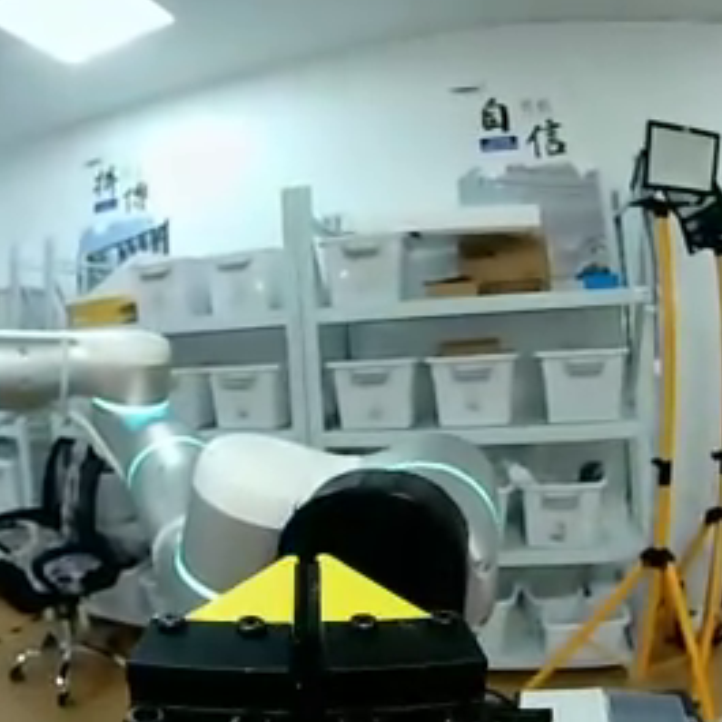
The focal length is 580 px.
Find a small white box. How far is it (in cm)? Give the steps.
Position in the image: (374, 390)
Edges: (336, 393), (415, 393)
Apparent span = 415 − 336 = 79 px
Physical span ≈ 26.0 cm
Distance from the camera = focal length × physical span ÷ apparent span = 580 × 26.0 ÷ 79 = 190.9 cm
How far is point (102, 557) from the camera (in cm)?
190.9
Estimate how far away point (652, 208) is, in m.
1.418
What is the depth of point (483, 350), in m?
1.907
